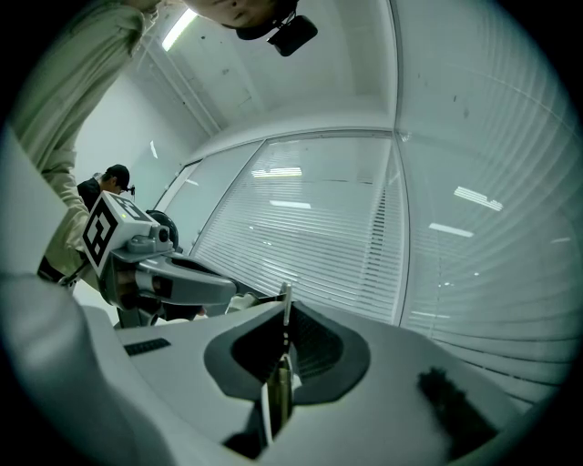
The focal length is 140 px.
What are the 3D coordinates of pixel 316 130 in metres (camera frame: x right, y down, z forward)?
(0.195, -0.819, 0.968)

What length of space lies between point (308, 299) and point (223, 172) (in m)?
1.315

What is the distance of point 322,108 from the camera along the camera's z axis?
1174 millimetres

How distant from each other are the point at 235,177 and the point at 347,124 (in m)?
1.016

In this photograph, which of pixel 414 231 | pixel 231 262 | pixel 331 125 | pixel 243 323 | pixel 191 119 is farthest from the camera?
pixel 191 119

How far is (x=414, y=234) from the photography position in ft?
1.467

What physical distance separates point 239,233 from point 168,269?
28.00 inches

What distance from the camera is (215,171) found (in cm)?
128.7

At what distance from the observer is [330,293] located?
491 millimetres

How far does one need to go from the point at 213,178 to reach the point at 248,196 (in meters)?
0.643

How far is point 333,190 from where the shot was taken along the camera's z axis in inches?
27.51

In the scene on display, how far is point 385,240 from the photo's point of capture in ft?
1.655

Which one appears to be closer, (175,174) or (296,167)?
(296,167)

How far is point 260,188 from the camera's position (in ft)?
2.937

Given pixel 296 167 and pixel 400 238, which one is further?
pixel 296 167

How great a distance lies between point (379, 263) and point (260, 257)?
0.525m

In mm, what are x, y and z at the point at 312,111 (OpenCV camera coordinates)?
(218, -1286, 1197)

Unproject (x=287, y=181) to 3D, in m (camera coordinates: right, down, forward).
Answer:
(-0.033, -0.314, 0.843)

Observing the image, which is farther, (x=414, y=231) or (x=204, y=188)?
(x=204, y=188)

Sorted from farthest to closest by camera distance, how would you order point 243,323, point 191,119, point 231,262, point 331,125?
point 191,119
point 331,125
point 231,262
point 243,323

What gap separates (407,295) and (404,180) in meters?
0.547

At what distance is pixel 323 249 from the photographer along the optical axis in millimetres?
576

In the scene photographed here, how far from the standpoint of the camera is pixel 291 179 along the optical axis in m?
0.837
